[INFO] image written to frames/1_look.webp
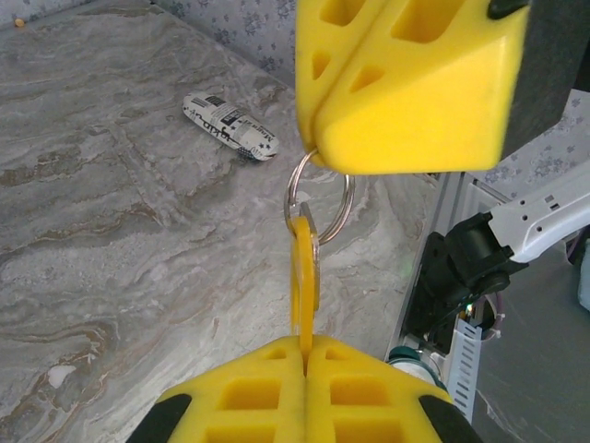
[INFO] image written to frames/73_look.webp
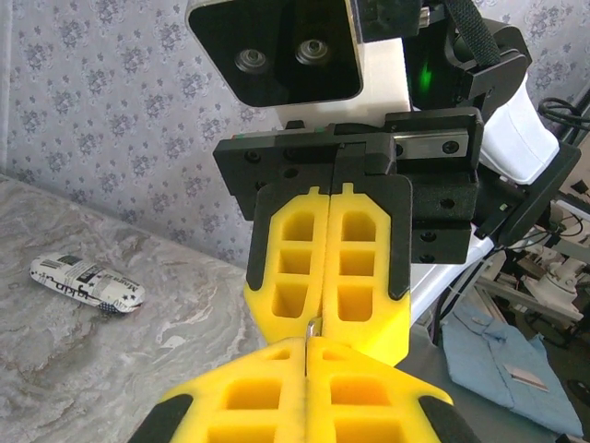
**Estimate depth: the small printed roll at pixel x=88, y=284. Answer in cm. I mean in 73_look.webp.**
50.8

